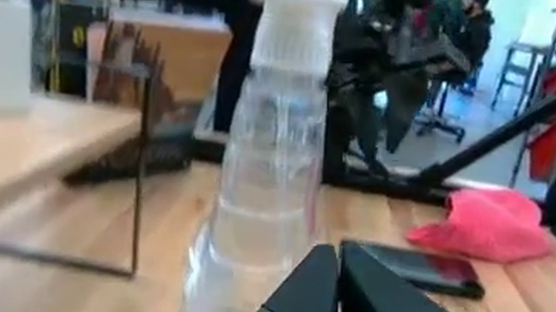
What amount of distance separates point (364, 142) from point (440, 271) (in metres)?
0.164

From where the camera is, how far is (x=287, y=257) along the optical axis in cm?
18.4

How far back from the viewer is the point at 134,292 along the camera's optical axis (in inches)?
17.05

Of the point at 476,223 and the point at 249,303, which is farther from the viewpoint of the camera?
the point at 476,223

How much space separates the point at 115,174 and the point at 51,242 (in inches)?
7.00

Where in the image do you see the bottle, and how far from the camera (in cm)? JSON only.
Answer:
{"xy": [277, 132], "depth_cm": 18.0}

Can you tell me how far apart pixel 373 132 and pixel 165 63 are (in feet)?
0.853

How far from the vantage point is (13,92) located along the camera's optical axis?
33.3 cm

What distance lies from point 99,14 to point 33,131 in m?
0.356

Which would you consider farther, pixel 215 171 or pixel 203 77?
pixel 215 171

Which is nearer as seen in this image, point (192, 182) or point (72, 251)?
point (72, 251)

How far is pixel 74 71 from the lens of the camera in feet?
1.959

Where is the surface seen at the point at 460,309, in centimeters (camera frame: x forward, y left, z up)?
(47.8, -18.1, -15.2)

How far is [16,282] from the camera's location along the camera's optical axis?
0.420 metres

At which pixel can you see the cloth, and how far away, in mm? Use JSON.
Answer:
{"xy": [484, 222], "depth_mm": 595}

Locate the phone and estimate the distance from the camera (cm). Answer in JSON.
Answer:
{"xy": [415, 268], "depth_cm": 52.9}

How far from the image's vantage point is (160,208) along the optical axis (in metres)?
0.608

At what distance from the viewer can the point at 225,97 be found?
44.21 inches

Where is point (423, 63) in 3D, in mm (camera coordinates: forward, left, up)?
(500, -146, 92)

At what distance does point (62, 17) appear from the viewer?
0.605 m
